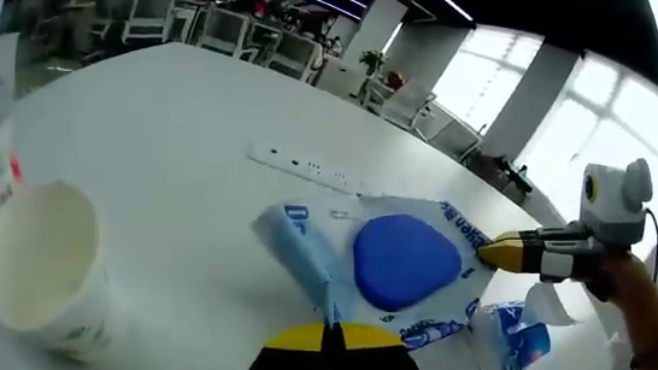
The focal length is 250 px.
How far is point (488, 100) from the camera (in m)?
2.774
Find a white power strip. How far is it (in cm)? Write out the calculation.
Position in the image: (306, 168)
Opposite edges: (249, 147), (368, 188)
Apparent size = √((368 - 249)² + (188 - 147)²) = 126 px
True size ≈ 13.6 cm
Distance from the camera = focal length × true size / apparent size = 250 × 13.6 / 126 = 27.0 cm
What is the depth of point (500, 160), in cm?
200.7
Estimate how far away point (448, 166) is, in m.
0.656
